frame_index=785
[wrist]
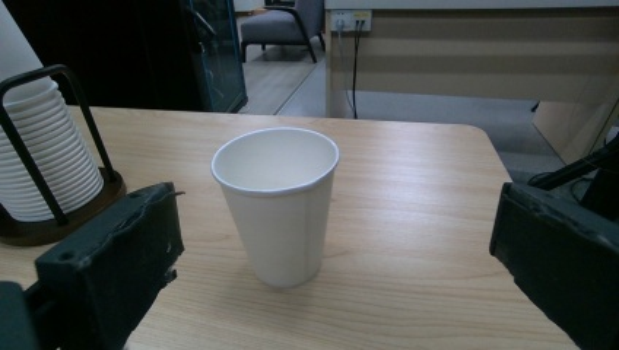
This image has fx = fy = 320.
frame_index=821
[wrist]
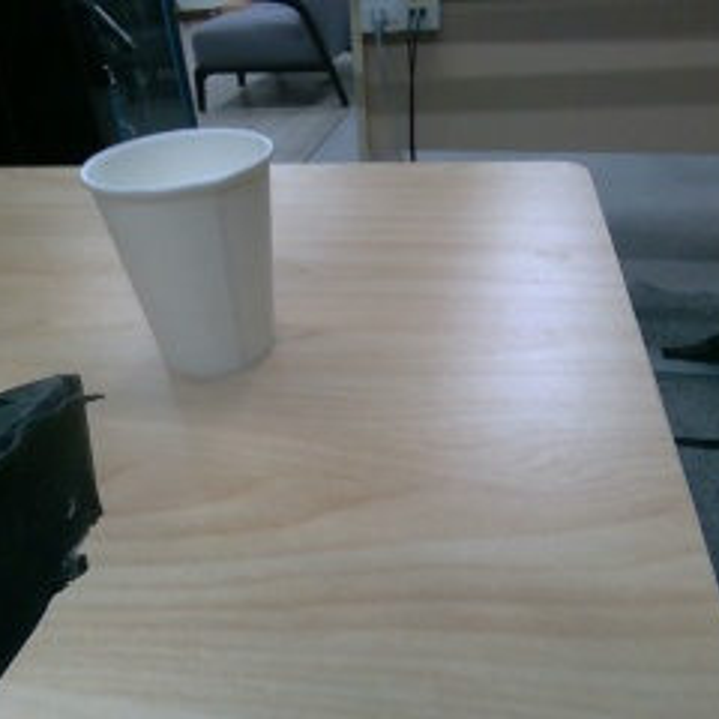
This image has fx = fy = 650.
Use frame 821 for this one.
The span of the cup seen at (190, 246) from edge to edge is 2.4 inches.
